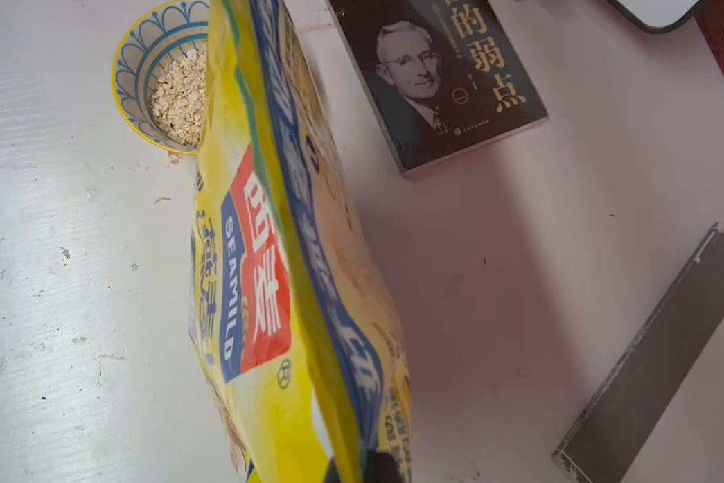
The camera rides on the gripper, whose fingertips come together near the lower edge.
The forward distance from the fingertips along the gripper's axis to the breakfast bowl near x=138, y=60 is 290 millimetres.
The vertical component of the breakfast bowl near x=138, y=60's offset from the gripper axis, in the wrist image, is 29 millimetres up.
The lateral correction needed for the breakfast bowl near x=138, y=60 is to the left.
